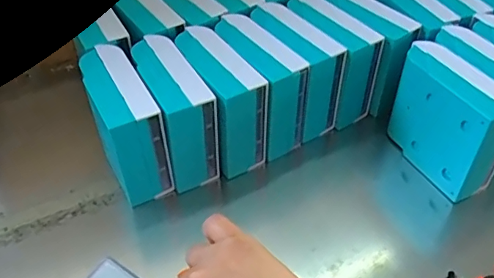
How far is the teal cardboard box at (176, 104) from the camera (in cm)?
49.0
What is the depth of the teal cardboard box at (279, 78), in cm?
51.9
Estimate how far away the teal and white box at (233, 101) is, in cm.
50.2
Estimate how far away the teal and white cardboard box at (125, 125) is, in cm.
47.8
